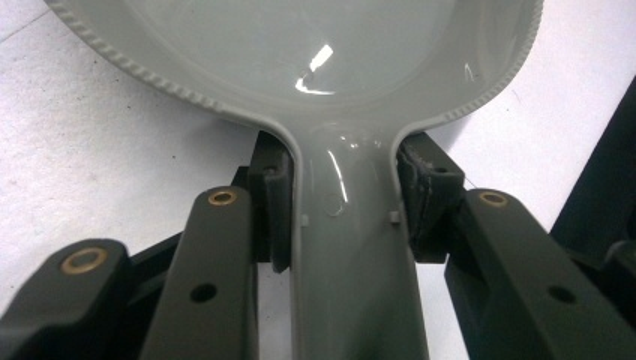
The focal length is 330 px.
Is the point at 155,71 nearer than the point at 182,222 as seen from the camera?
Yes

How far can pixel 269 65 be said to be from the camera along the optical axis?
0.370 ft

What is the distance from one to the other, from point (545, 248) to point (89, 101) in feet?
0.430

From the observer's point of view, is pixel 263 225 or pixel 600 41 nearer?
pixel 263 225

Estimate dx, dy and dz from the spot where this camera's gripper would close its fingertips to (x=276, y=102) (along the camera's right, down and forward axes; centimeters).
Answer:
(-1.9, -2.2, 0.3)

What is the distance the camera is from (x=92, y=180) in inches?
3.97

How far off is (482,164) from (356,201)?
77mm

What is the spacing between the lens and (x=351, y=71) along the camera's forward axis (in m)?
0.121

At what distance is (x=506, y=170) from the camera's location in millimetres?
141

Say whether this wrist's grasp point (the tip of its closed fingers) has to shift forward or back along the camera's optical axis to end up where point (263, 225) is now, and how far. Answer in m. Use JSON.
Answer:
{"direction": "back", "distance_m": 0.025}

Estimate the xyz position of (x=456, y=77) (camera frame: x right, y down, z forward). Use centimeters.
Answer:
(5.1, -3.8, 11.8)

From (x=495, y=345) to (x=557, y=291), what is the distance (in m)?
0.015

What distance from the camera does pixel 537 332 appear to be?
48 mm

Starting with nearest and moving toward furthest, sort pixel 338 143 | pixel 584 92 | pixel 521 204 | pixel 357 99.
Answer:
1. pixel 521 204
2. pixel 338 143
3. pixel 357 99
4. pixel 584 92

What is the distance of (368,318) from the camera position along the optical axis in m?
0.080

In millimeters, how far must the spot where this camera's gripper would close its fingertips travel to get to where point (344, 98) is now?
27

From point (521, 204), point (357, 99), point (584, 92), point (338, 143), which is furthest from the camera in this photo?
point (584, 92)

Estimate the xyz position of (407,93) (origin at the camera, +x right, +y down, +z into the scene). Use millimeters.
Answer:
(33, -32, 120)

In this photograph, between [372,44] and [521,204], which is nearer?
[521,204]

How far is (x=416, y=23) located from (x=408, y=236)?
9.3cm

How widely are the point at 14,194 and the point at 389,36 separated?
0.136m

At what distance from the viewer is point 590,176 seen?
15.1 centimetres

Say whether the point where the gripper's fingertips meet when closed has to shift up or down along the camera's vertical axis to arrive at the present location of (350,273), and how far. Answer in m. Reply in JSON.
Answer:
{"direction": "down", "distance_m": 0.029}

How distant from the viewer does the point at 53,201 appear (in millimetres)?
97

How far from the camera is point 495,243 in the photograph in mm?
64

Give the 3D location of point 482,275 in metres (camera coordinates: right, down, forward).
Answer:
(0.034, 0.020, 0.067)
